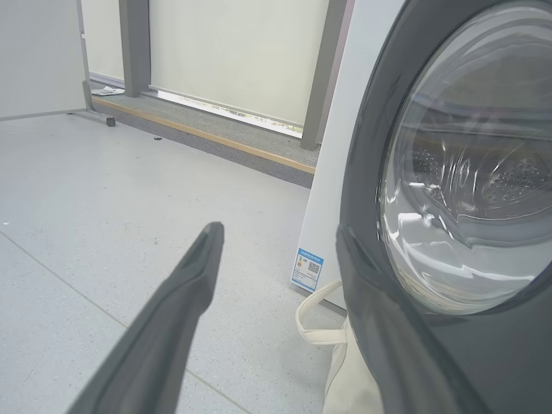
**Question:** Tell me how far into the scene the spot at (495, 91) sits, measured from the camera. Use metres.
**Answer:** 0.405 metres

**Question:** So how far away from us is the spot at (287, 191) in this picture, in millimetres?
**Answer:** 1270 millimetres

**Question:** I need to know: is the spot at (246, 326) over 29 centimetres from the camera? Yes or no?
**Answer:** Yes

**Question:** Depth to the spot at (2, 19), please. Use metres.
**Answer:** 1.130 metres

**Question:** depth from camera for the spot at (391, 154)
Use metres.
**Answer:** 0.494 metres

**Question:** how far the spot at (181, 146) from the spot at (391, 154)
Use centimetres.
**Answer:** 127.4 centimetres

